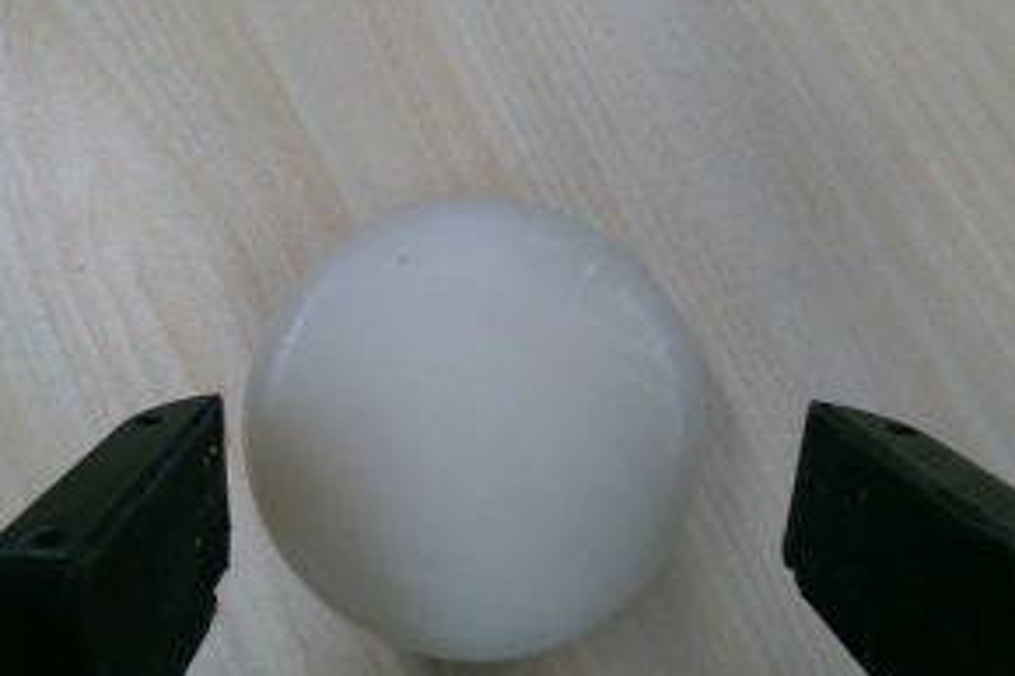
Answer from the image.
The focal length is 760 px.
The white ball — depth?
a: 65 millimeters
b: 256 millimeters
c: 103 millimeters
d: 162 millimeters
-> c: 103 millimeters
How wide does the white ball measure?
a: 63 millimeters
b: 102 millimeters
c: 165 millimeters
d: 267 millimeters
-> a: 63 millimeters
